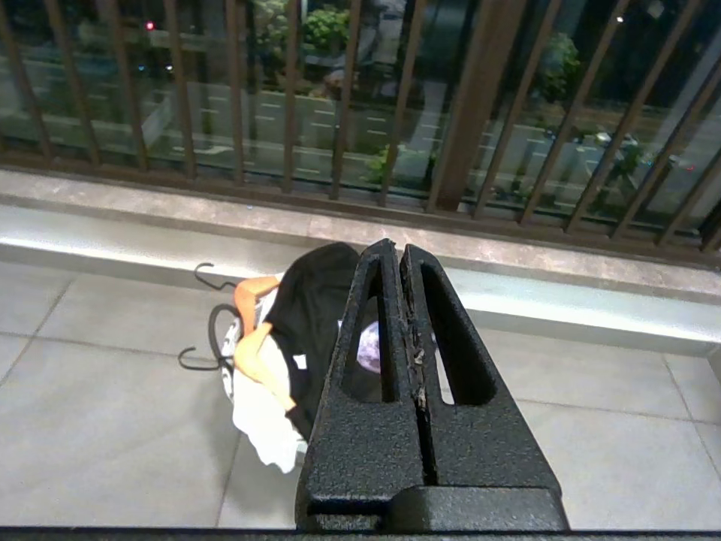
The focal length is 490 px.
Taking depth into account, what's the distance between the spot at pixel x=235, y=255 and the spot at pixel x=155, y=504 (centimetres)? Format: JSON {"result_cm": 65}
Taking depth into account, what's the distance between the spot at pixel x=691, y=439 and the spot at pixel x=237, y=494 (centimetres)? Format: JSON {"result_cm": 118}
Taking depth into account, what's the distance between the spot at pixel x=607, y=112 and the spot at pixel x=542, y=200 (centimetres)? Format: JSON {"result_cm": 27}
